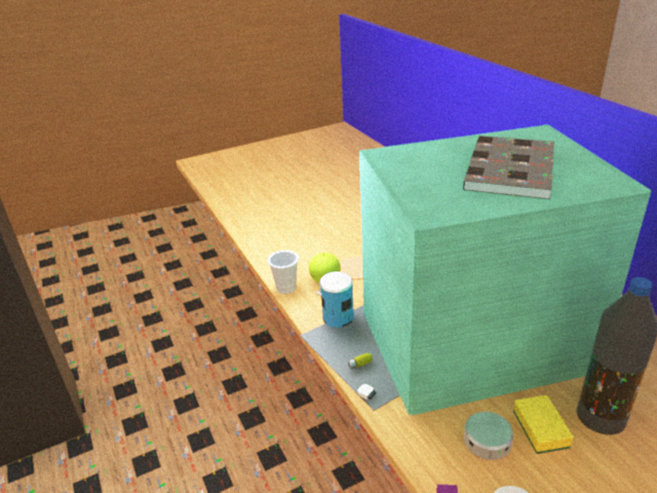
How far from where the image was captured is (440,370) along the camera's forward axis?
1.04 meters

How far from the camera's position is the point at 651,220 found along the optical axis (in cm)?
123.0

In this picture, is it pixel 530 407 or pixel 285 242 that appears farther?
pixel 285 242

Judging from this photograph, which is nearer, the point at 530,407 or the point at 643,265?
the point at 530,407

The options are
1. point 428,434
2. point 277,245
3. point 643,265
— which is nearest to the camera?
point 428,434

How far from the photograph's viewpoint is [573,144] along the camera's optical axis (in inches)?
43.34

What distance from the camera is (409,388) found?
3.452ft

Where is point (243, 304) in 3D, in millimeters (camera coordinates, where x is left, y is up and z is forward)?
(379, -259, 2558)

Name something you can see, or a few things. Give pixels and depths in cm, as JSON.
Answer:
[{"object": "cup", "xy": [284, 274], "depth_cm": 139.2}, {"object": "can", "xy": [489, 435], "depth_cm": 99.8}, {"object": "sponge", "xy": [542, 424], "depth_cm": 101.6}]

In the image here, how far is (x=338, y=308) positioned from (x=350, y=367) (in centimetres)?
14.4

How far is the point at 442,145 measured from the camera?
3.704 feet

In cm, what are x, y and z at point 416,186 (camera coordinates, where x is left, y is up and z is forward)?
(-15.2, 10.4, 98.6)

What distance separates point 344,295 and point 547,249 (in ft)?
1.54

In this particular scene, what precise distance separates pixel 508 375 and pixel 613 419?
0.627 ft

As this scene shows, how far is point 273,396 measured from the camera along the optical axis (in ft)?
6.86

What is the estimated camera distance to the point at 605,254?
0.98 meters

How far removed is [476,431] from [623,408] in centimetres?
25.8

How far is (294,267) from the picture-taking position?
1393mm
